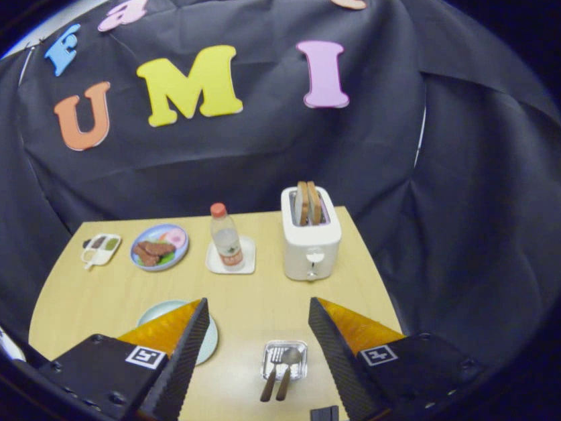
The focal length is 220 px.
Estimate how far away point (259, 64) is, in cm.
50.6
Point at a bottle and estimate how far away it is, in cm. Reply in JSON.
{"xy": [224, 234], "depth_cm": 45.1}
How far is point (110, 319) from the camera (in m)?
0.40
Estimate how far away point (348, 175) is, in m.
0.73
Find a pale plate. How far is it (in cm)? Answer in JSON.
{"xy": [159, 309], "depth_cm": 42.4}
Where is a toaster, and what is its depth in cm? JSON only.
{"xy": [311, 238], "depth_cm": 41.0}
